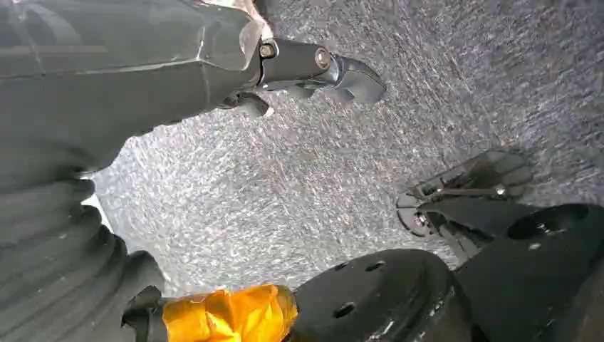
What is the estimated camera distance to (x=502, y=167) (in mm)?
218
